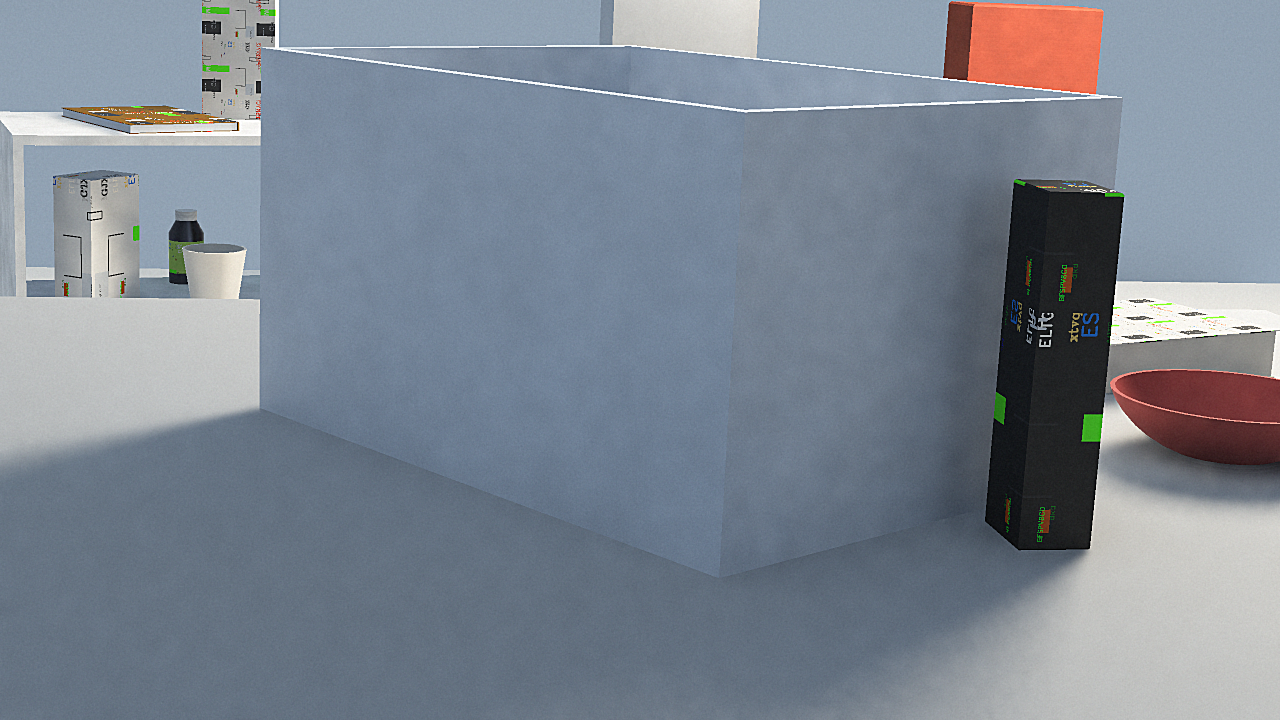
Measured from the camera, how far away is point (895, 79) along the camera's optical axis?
1.196 metres

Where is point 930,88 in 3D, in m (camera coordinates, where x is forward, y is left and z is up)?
(1.178, -0.173, 0.162)

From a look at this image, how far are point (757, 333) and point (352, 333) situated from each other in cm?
30.7

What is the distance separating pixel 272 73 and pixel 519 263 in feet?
0.805

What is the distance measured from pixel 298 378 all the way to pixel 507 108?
0.853 feet

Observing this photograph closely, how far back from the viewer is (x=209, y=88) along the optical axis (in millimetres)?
2707

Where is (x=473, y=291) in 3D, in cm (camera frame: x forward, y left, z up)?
(105.0, 8.8, 3.6)

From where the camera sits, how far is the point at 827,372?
3.159ft

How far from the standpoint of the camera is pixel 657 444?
95.8cm

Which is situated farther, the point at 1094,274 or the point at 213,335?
the point at 213,335

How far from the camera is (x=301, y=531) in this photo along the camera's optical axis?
97.8cm

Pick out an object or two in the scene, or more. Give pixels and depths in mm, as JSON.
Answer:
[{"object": "bowl", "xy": [1207, 402], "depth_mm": 1275}]

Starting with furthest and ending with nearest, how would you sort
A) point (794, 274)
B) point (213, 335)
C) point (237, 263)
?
point (237, 263) > point (213, 335) > point (794, 274)

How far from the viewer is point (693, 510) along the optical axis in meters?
0.944

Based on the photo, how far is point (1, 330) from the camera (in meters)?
1.406

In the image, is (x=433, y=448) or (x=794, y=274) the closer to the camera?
(x=794, y=274)

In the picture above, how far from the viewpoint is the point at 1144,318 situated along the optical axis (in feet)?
4.781

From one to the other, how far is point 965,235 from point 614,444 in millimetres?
212
